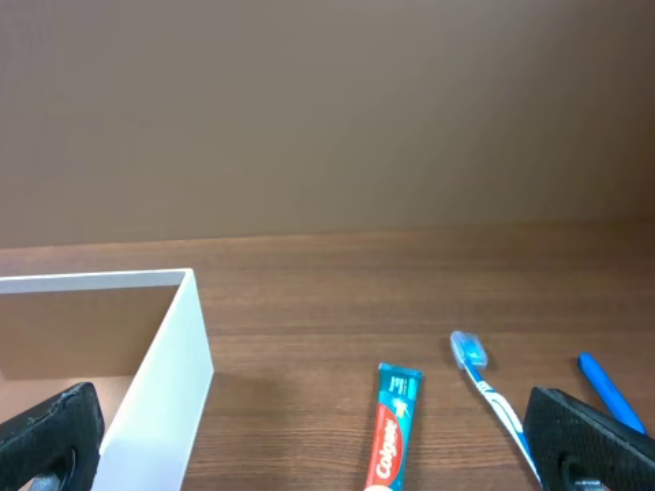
Q: Which direction, right or left, do you sweep the toothpaste tube to get it closer to the gripper, as the camera sees it?
A: left
Q: Turned upside down, would this picture show the toothpaste tube on the gripper's right?
A: no
